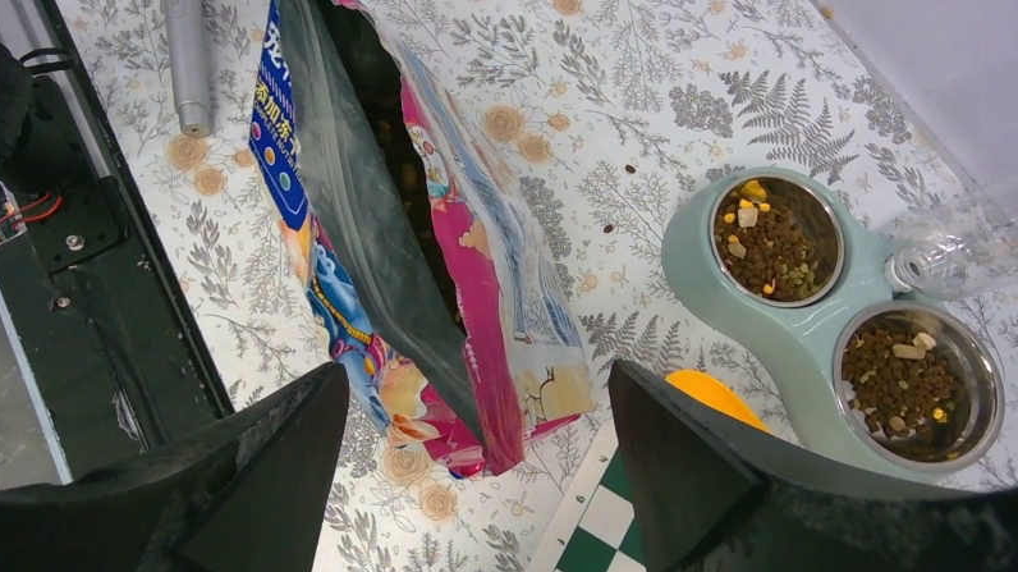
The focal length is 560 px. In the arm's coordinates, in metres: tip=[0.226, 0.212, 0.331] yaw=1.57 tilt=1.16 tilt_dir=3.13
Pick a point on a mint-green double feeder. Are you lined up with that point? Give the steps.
Mint-green double feeder: pixel (793, 334)
Going straight down, the gripper lands at: (474, 433)
Error right in the picture ~ 0.256 m
Error up in the picture ~ 0.072 m
Picture right, in the arm's axes = (cos(yaw), sin(yaw)) = (cos(1.57), sin(1.57)) = (0.001, 1.000)
Picture up, in the arm's axes = (-sin(yaw), cos(yaw)) = (-1.000, 0.001)
Move = error right * picture right + error up * picture up = 0.256 * (0.001, 1.000) + 0.072 * (-1.000, 0.001) = (-0.072, 0.256) m
Goal = tip + move = (0.226, 0.212) + (-0.072, 0.256) = (0.154, 0.468) m
Length of the move = sqrt((-0.072)**2 + 0.256**2) = 0.266 m
Lined up (within 0.02 m)? 0.266 >= 0.02, so no
